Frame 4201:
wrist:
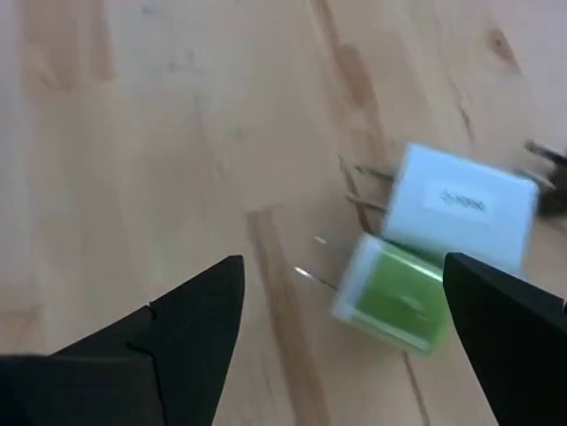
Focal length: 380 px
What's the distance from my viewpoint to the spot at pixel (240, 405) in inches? roughly 5.6 in
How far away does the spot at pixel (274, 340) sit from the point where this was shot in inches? roughly 5.7 in
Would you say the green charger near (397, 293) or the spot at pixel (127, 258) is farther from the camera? the spot at pixel (127, 258)
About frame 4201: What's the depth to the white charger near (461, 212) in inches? roughly 4.8 in
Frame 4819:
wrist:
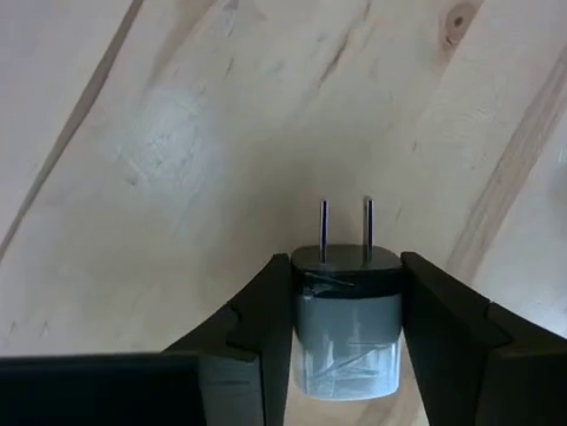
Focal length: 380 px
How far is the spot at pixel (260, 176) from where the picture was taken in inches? roughly 4.7 in
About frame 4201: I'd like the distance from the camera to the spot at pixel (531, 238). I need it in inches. roughly 5.5 in
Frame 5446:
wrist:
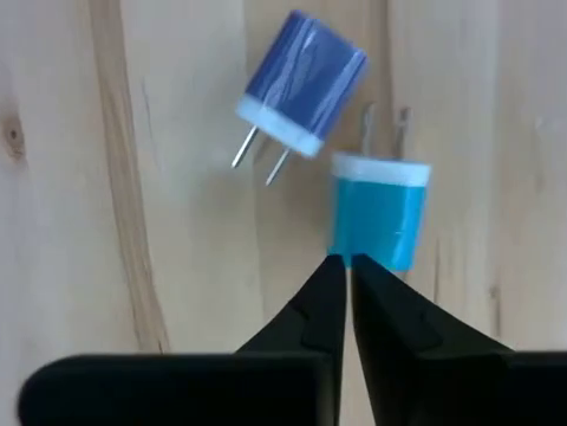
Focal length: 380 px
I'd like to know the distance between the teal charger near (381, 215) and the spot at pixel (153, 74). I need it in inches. roughly 3.9 in
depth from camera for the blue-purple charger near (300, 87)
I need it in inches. roughly 4.4 in
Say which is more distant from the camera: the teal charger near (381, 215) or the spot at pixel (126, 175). the spot at pixel (126, 175)
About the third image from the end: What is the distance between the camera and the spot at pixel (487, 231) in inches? roughly 4.7 in
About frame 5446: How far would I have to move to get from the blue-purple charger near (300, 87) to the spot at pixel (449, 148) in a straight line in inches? roughly 2.5 in
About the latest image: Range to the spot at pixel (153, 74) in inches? roughly 5.8 in
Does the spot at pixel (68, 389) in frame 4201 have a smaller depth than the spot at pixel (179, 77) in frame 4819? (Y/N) Y
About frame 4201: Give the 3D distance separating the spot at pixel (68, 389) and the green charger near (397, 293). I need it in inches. roughly 3.6 in
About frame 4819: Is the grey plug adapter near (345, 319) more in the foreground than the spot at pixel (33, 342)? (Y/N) Y
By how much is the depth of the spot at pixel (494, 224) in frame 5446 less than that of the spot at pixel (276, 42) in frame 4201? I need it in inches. 1.4 in
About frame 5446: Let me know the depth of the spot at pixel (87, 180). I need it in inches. roughly 6.3 in
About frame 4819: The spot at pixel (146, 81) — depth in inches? roughly 4.5 in
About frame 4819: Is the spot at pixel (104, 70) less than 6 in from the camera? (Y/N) Y
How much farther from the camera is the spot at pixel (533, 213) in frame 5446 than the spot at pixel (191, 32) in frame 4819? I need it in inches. 1.0 in
